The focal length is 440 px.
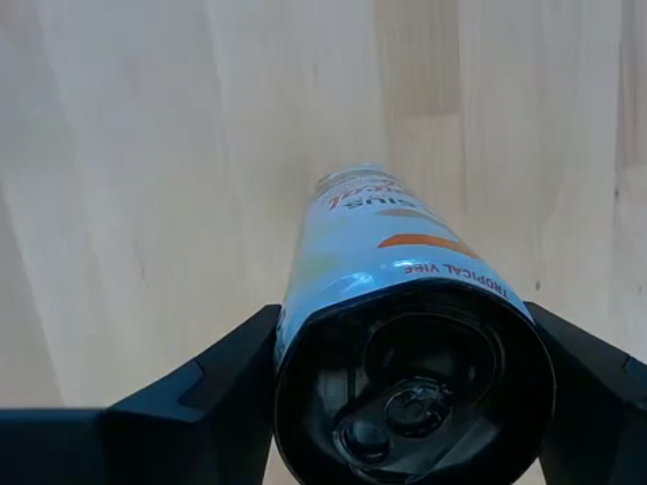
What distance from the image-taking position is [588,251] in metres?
0.272

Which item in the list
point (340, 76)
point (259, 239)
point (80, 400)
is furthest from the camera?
point (80, 400)

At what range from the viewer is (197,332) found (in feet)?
0.949

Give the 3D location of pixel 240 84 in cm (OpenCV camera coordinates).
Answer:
(-4.8, -9.2, 25.6)

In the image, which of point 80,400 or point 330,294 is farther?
point 80,400

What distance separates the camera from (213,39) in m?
0.251

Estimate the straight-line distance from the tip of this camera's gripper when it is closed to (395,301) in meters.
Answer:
0.028

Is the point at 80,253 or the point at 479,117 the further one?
the point at 80,253

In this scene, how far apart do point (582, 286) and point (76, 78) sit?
33.7 centimetres

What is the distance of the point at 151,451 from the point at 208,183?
0.754ft

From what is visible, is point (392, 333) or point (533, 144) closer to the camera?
point (392, 333)

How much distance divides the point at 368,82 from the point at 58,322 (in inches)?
9.80

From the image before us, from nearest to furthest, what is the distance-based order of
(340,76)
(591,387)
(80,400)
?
(591,387)
(340,76)
(80,400)

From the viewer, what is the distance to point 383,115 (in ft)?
0.843

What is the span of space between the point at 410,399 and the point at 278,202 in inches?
7.76

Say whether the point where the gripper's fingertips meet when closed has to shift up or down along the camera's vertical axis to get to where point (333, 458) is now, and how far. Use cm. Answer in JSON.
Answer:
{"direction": "down", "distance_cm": 2.4}

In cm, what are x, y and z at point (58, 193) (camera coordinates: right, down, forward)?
(-16.1, -3.0, 27.2)

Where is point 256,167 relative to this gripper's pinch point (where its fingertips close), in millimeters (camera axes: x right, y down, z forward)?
(-55, -65, 157)

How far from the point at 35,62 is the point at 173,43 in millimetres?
80

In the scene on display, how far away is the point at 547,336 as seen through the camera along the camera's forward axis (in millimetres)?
85

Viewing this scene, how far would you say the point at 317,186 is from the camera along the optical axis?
0.258 m

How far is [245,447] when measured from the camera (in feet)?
0.280

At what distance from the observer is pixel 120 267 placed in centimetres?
28.1

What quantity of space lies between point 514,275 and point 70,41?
0.984 feet

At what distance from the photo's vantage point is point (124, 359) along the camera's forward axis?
0.295 m

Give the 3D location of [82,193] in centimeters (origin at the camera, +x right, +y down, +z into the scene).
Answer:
(-14.6, -3.0, 27.2)

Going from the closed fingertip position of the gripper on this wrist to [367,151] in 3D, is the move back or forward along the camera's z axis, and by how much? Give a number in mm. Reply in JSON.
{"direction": "forward", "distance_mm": 153}
